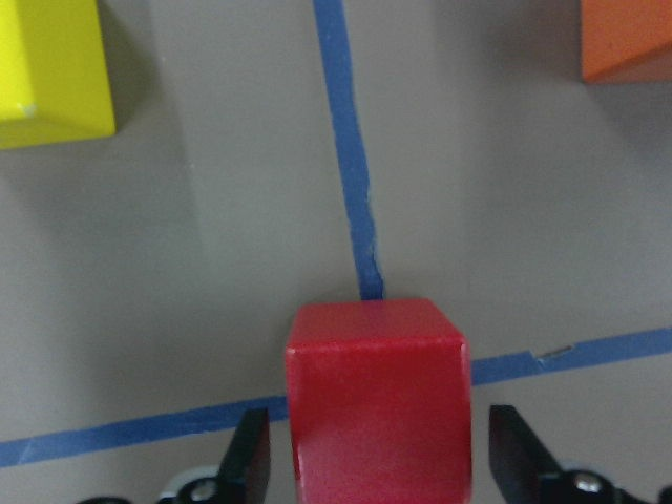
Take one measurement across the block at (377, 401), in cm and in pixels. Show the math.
Actual size ≈ 4.9 cm
Edge pixels: (288, 403), (471, 400)
Size in the image = sqrt((471 - 288)^2 + (403 - 400)^2) = 183 px
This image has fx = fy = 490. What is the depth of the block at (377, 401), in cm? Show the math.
Distance = focal length * actual size / size in the image = 490 * 4.9 / 183 = 13.1 cm
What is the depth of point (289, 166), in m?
0.168
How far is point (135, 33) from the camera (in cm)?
15.9
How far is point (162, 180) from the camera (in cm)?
16.8
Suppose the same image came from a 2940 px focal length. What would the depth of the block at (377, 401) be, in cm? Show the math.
Distance = focal length * actual size / size in the image = 2940 * 4.9 / 183 = 78.7 cm
